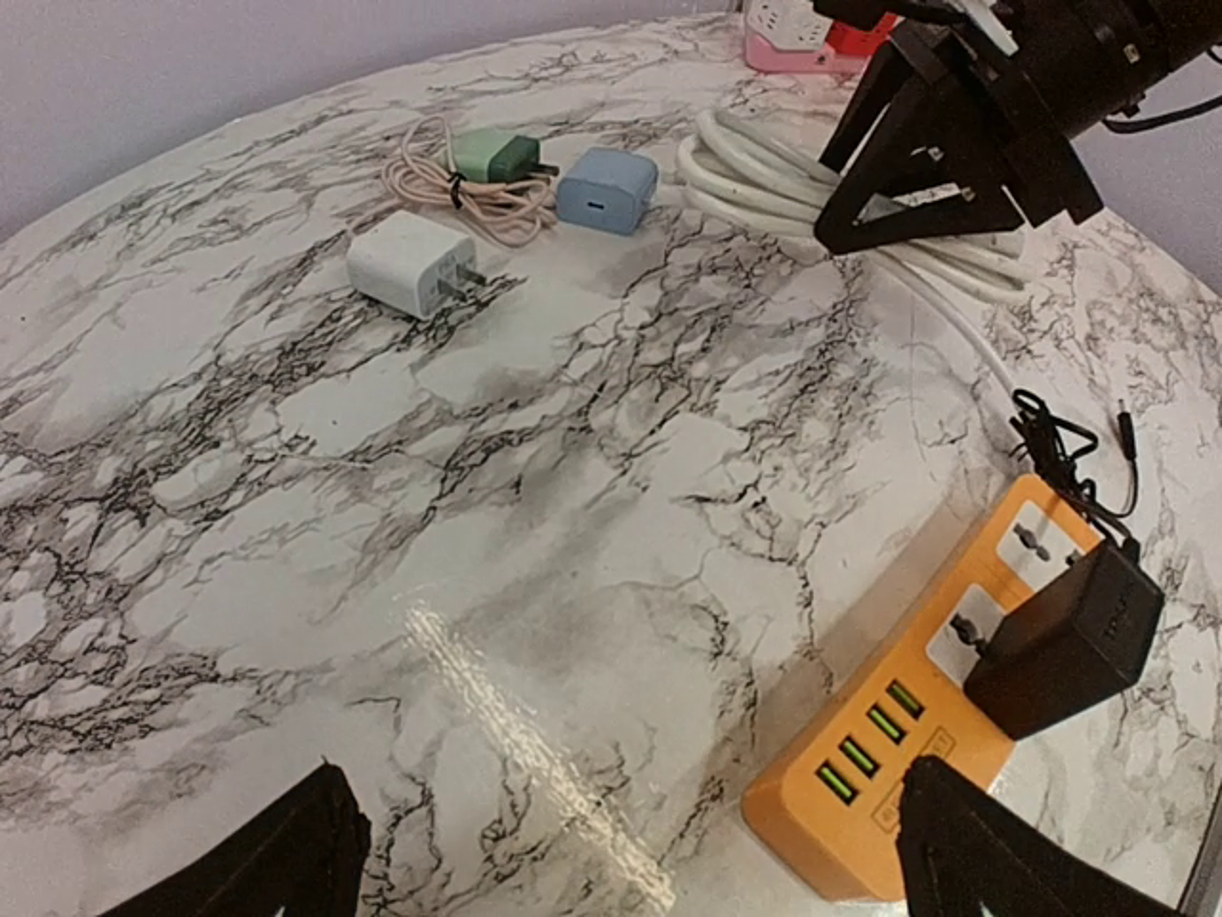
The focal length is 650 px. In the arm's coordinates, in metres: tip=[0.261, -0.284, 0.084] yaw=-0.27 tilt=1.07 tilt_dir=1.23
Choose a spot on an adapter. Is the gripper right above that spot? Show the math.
Adapter: at (1062, 642)
Going straight down, the gripper lands at: (596, 839)
Error right in the picture ~ 0.104 m
Error up in the picture ~ 0.028 m
Picture right, in the arm's axes = (cos(yaw), sin(yaw)) = (cos(-0.27), sin(-0.27)) = (0.964, -0.267)
Picture up, in the arm's axes = (-sin(yaw), cos(yaw)) = (0.267, 0.964)
Move = error right * picture right + error up * picture up = 0.104 * (0.964, -0.267) + 0.028 * (0.267, 0.964) = (0.108, -0.001) m
New position = tip + move = (0.261, -0.284) + (0.108, -0.001) = (0.369, -0.285) m
Length of the move = sqrt(0.108**2 + (-0.001)**2) = 0.108 m
Lined up (within 0.02 m)? 0.108 >= 0.02, so no
